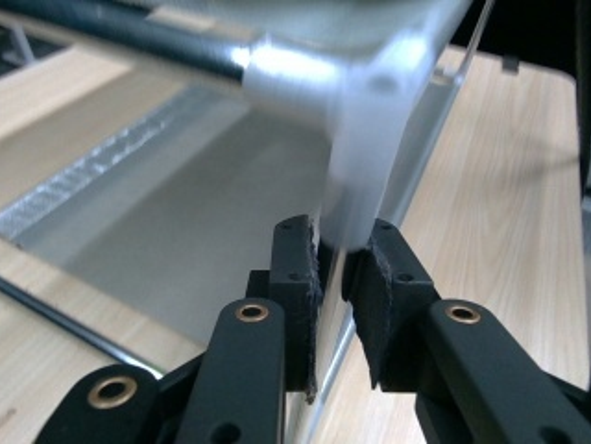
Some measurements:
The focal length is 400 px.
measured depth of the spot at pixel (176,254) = 29.0 centimeters
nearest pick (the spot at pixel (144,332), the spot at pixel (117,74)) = the spot at pixel (144,332)
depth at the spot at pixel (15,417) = 21.0 centimeters
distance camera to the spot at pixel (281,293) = 7.7 centimeters
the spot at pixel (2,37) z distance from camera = 200.3 centimeters
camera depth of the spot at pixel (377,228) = 10.0 centimeters
